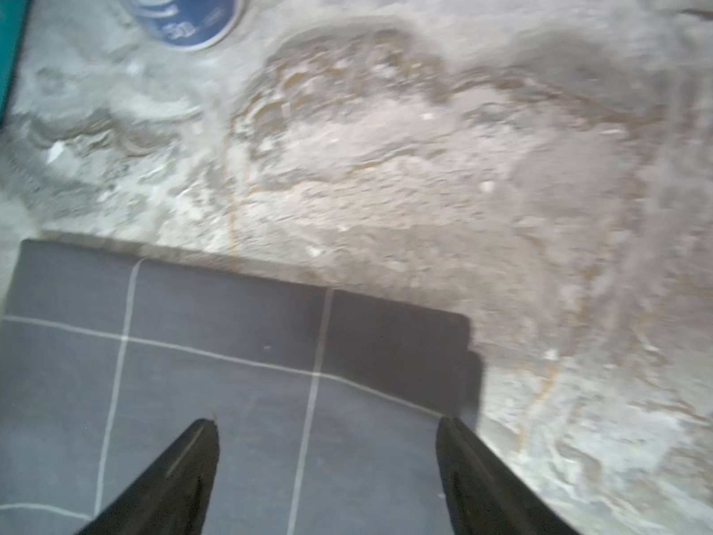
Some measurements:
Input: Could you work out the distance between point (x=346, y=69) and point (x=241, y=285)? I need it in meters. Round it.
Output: 0.12
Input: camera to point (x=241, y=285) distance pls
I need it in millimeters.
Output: 160
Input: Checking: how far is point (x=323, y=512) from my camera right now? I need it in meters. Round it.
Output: 0.15
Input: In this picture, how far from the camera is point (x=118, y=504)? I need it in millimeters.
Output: 60
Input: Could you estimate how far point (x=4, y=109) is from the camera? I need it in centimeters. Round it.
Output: 16
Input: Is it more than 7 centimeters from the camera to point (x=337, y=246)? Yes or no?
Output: yes
